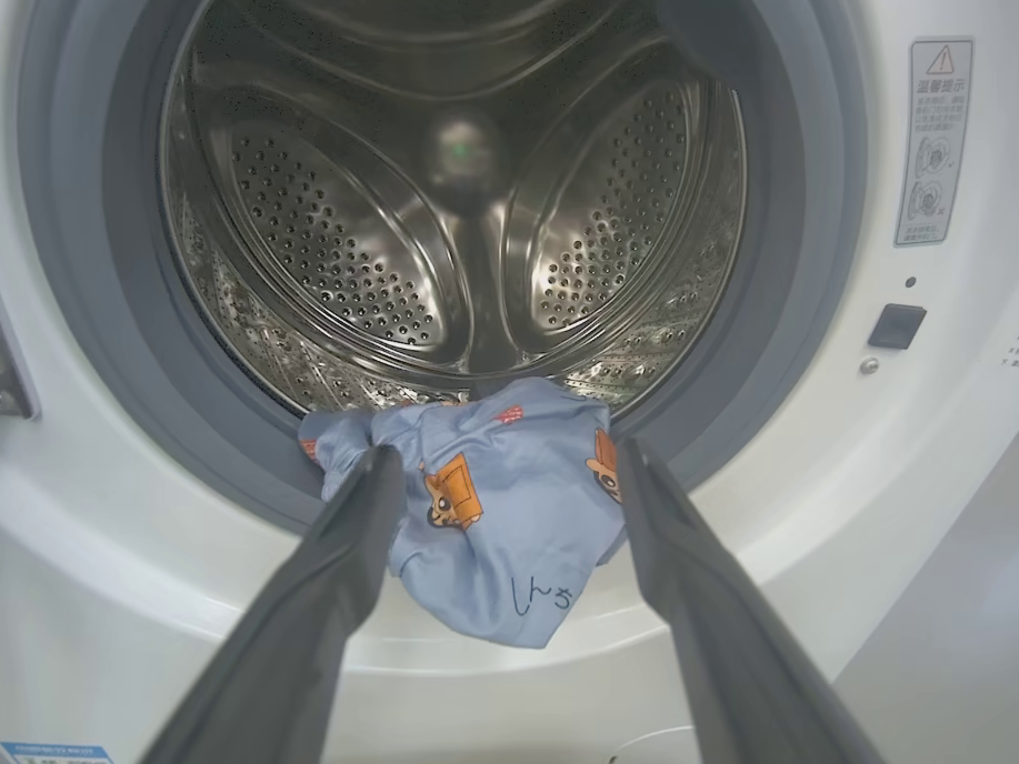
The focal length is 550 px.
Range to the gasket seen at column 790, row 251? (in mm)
242
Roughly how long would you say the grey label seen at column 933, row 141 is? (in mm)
83
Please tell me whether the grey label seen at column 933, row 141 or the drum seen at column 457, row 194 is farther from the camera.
drum
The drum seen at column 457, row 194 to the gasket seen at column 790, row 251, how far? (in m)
0.374
